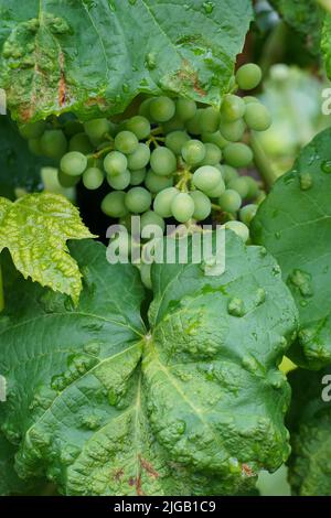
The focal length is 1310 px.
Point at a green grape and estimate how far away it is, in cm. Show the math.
Location: (206, 177)
Edges: (194, 183), (221, 173)
Apparent span = sqrt((221 - 194)**2 + (183 - 173)**2) = 29 px
Physical span ~ 1.2 cm
Distance from the camera = focal length * physical span / apparent span = 1310 * 1.2 / 29 = 54.2 cm
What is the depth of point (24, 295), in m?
0.563
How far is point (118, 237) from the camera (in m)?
0.570
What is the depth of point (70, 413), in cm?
53.3
